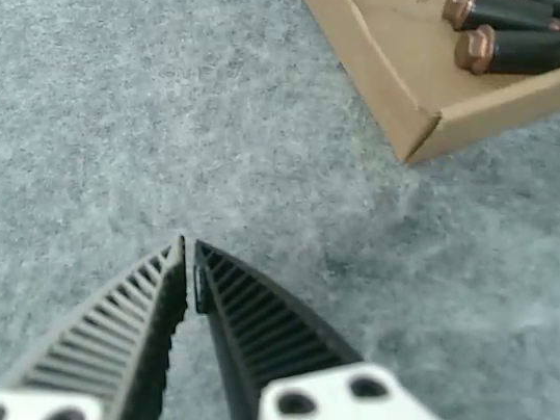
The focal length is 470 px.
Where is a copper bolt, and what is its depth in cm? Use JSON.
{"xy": [474, 51], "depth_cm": 22.3}
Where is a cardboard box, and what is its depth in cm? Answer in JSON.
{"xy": [388, 35], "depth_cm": 24.6}
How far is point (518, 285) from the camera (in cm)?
19.4
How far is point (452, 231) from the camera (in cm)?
20.3
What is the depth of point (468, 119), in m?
0.185
